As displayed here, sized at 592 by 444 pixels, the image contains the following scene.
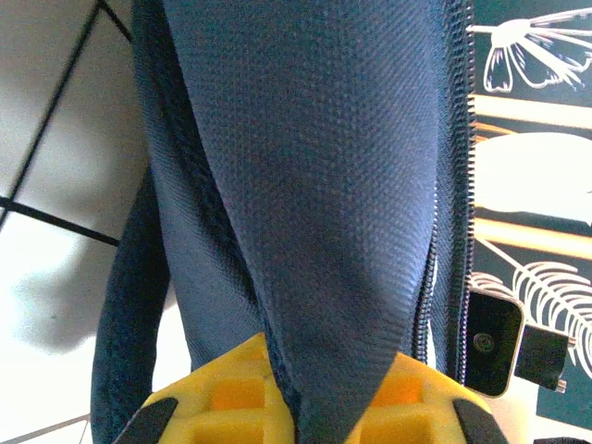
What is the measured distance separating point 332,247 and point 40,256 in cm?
15.3

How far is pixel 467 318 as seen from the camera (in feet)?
0.545

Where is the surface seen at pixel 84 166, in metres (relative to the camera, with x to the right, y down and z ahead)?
(-0.100, -0.027, 0.174)

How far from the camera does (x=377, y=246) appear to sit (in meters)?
0.065

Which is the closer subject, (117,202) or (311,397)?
(311,397)

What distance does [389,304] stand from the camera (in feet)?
0.217

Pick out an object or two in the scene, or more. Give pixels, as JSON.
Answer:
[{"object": "zipper teeth", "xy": [470, 184]}]

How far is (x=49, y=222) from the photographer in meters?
0.161

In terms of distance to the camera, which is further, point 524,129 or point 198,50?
point 524,129

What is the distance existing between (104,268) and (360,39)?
0.623 ft

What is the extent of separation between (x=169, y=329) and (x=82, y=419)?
8.5cm

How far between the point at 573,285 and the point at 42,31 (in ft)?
2.851

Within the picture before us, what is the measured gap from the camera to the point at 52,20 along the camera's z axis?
0.471 feet

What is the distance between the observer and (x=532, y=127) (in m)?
0.558

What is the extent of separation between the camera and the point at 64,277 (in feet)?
0.574

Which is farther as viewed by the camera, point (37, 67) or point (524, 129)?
point (524, 129)

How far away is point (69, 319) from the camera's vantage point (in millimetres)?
183

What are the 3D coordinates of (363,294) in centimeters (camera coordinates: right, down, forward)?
(1.2, 1.2, 6.5)
